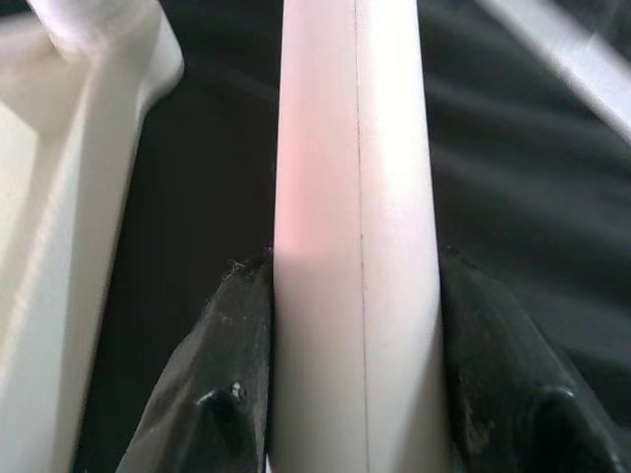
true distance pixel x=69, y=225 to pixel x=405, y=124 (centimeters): 11.8
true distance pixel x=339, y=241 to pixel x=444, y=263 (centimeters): 2.3
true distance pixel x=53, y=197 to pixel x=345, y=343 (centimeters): 12.2
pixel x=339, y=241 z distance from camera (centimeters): 7.4
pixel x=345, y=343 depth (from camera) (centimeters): 6.9
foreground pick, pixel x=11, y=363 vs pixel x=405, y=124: pixel x=405, y=124
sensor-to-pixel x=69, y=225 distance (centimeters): 13.7
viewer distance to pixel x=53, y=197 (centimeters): 13.8
